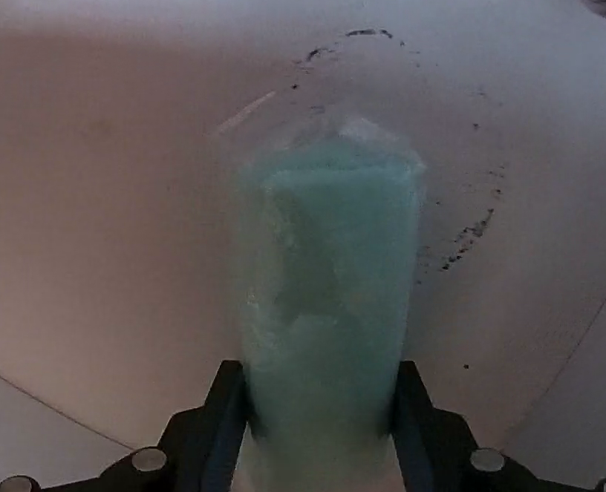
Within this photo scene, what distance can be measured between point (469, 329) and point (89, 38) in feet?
0.429

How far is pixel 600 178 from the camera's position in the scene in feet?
0.347

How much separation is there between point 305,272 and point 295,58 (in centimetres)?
5.2

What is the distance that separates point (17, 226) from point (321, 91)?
0.096 metres

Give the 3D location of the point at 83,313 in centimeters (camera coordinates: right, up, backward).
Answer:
(-6.7, -2.0, -12.7)

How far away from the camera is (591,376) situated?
120 mm

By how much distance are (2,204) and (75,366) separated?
57 millimetres

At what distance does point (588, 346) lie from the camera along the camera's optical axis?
0.121 m

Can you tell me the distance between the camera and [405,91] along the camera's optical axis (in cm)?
10.3

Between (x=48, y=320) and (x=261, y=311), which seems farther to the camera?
(x=48, y=320)

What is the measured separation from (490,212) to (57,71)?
0.121m

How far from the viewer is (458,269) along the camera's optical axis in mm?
115

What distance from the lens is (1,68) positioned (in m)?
0.104

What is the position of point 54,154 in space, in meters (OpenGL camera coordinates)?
(-0.069, 0.025, -0.111)

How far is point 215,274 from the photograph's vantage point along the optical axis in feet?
0.395

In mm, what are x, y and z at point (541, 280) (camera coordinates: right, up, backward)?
(66, -10, -115)

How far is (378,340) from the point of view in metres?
0.093

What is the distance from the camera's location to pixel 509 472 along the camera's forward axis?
0.066 meters

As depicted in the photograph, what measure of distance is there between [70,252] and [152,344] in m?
0.037
